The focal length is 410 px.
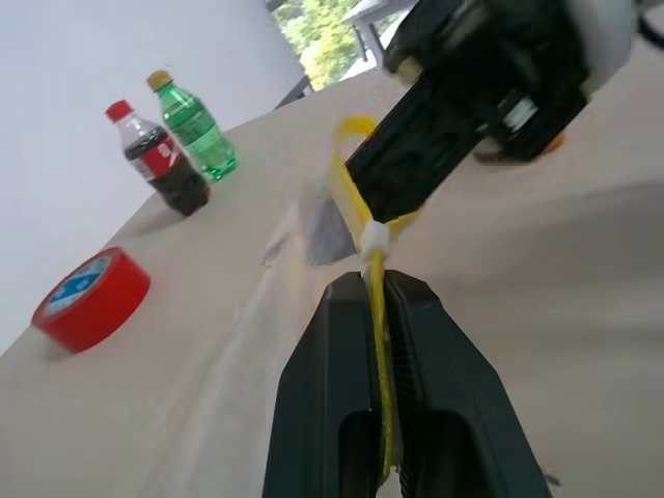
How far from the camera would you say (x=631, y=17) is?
0.399 ft

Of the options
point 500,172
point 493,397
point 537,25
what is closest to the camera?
point 493,397

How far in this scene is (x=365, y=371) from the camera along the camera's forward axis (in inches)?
2.52

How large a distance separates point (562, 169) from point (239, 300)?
0.244 meters

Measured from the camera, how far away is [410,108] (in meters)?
0.136

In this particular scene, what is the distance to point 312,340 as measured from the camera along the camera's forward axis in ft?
0.235

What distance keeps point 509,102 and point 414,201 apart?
0.044 m

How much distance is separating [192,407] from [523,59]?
0.843ft

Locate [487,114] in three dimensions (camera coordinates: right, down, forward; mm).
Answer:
(51, -45, 134)

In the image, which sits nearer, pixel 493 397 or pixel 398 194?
pixel 493 397

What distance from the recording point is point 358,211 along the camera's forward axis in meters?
0.124

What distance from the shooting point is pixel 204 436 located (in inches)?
9.32

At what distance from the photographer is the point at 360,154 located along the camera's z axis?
0.462 ft

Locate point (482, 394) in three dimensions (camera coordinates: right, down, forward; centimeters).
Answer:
(2.3, 2.2, 6.2)

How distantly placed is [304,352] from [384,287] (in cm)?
2.7

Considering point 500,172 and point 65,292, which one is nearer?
point 500,172

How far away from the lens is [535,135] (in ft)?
0.456

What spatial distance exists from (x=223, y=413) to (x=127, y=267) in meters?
0.259

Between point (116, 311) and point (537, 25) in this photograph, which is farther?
point (116, 311)

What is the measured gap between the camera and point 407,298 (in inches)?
3.06

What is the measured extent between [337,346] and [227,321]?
0.263 meters

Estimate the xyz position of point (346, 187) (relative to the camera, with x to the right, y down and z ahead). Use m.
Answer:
(0.004, -0.021, 0.137)

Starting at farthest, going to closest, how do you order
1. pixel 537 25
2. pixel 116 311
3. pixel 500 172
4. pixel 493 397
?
1. pixel 116 311
2. pixel 500 172
3. pixel 537 25
4. pixel 493 397
